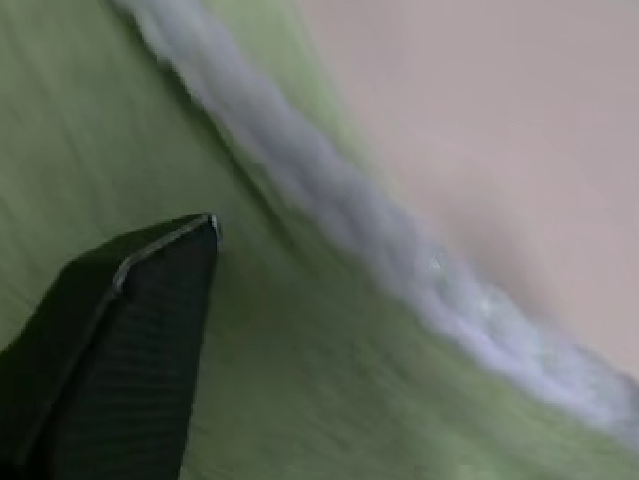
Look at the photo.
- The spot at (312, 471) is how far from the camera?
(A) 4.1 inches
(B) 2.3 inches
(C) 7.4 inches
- A
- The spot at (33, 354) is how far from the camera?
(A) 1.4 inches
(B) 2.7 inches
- B
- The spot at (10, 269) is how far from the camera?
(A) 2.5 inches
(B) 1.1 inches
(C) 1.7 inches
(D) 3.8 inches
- D
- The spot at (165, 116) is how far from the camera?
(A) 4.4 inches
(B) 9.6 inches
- A
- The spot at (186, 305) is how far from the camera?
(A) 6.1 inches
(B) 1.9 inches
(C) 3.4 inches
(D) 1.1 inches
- C
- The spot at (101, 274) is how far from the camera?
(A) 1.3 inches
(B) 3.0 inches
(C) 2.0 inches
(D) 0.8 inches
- B
